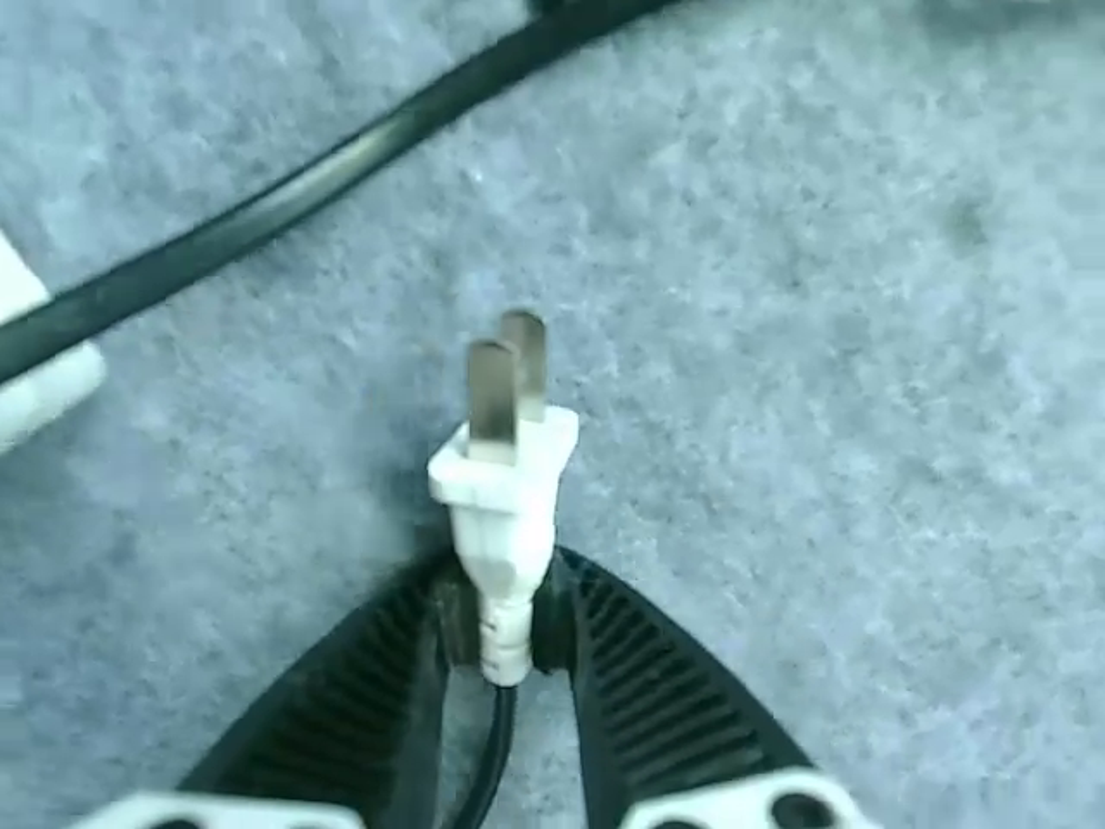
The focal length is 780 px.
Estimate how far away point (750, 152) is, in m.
0.098
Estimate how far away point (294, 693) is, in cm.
8.9
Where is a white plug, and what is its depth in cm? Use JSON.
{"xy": [501, 465], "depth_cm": 9.3}
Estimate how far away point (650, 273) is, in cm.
10.2
